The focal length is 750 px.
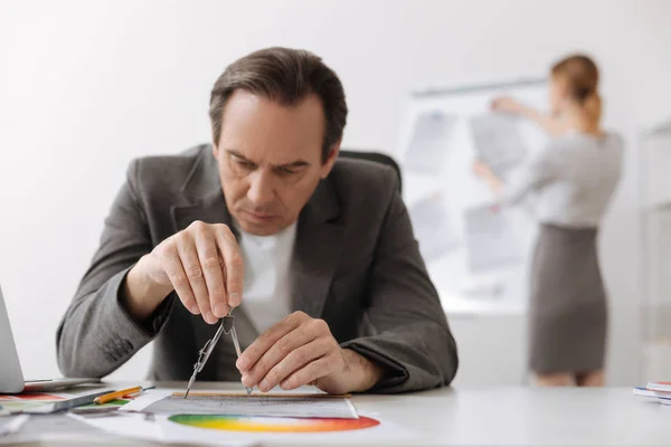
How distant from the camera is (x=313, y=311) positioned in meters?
1.30

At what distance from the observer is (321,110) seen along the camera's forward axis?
1296 mm

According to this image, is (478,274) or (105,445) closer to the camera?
(105,445)

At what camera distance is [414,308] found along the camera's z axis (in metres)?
1.25

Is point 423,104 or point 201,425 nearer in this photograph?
point 201,425

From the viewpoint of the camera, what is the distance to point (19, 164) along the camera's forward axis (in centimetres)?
354

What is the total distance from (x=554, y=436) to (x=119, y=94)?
321cm

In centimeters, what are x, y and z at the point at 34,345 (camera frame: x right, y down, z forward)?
(-139, 56, 344)

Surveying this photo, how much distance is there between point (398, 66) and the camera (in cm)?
342

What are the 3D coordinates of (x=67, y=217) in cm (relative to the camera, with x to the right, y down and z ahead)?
(-125, -3, 348)

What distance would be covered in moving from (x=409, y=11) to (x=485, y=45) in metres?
0.38

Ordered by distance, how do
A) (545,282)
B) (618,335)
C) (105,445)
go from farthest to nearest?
(618,335) > (545,282) > (105,445)

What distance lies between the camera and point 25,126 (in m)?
3.54

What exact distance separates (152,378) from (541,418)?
0.86 metres

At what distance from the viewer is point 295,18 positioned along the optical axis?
3.46 metres

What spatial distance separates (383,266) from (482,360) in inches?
82.4

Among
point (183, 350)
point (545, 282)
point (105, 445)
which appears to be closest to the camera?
point (105, 445)

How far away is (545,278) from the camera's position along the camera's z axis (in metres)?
2.58

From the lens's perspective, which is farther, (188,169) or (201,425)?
(188,169)

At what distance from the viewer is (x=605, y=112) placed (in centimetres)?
330

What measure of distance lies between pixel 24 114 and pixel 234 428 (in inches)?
130

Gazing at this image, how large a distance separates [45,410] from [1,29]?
328cm

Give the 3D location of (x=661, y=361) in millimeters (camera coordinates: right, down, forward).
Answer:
(1288, 546, 2957)
